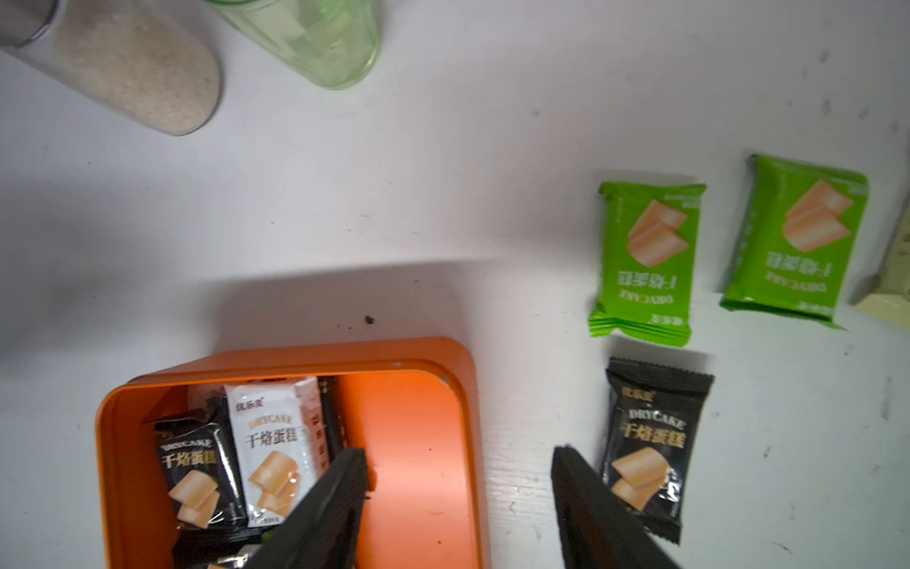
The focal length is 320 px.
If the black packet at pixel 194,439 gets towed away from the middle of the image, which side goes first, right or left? Left
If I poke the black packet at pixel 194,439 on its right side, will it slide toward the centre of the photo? No
